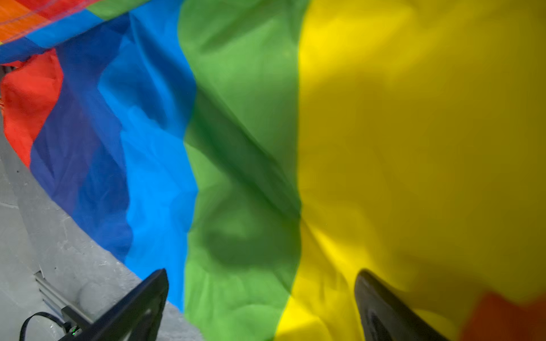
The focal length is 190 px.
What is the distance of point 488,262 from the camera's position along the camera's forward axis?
71 mm

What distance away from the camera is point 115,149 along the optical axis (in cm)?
14.0

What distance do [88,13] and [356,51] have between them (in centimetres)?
14.7

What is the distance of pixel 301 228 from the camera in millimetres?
106

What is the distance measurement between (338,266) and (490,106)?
0.277ft

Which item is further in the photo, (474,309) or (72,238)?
(72,238)

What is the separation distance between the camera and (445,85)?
0.07 metres

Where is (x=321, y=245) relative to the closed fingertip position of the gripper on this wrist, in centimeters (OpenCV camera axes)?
(3.2, -1.2, 0.8)

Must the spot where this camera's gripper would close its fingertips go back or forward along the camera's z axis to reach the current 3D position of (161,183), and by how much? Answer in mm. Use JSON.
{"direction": "forward", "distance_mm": 38}

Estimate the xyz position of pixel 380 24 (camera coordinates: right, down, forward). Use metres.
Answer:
(0.044, -0.051, 0.071)

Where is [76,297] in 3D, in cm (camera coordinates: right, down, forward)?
(-36.5, 23.2, 37.1)

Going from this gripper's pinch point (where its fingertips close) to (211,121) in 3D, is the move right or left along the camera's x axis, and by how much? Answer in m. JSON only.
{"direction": "left", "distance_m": 0.028}

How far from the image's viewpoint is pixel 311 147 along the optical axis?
9.3cm

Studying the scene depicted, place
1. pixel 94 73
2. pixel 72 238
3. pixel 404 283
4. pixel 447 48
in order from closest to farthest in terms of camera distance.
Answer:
pixel 447 48, pixel 404 283, pixel 94 73, pixel 72 238

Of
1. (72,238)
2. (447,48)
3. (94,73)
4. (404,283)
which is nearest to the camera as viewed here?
(447,48)

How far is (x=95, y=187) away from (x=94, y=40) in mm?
108

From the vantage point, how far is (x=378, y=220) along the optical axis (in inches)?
3.40

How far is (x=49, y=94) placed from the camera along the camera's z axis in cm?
17.4

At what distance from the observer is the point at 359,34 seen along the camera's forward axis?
2.93 inches

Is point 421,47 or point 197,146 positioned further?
point 197,146

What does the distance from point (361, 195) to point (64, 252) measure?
19.40 inches

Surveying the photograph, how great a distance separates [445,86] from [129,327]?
0.14 m

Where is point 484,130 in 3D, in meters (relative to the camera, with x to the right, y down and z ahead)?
(0.076, -0.013, 0.066)

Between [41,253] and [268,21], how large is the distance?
65.0 cm

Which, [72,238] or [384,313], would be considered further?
[72,238]

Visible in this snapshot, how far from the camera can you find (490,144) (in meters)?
0.07

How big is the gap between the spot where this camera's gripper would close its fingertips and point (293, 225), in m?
0.03
